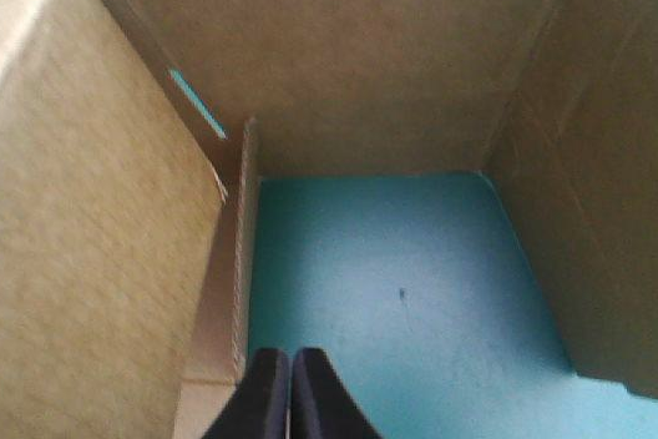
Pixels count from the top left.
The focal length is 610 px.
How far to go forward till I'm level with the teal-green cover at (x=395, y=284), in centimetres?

Looks like 15.3 centimetres.

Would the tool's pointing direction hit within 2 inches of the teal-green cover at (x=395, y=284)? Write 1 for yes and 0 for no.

0

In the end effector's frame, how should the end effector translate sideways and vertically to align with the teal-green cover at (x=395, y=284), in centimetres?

You'd move 5.0 centimetres to the right and 5.0 centimetres down.

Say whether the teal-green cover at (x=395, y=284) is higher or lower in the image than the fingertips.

In the image, the teal-green cover at (x=395, y=284) appears higher than the fingertips.

